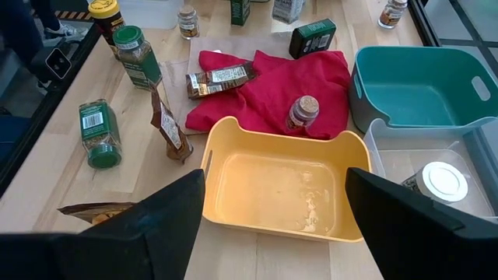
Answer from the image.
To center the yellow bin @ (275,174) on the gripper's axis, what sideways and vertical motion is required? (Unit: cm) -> Go 3.0 cm right and 13.0 cm down.
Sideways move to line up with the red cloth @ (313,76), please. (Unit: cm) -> Just about 10.8 cm right.
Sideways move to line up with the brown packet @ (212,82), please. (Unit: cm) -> Just about 7.6 cm left.
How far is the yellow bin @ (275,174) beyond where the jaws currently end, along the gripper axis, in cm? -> Approximately 24.9 cm.
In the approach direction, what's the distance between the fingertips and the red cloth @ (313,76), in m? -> Around 0.380 m to go.
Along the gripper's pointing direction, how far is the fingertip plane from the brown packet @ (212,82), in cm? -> Roughly 35.7 cm.
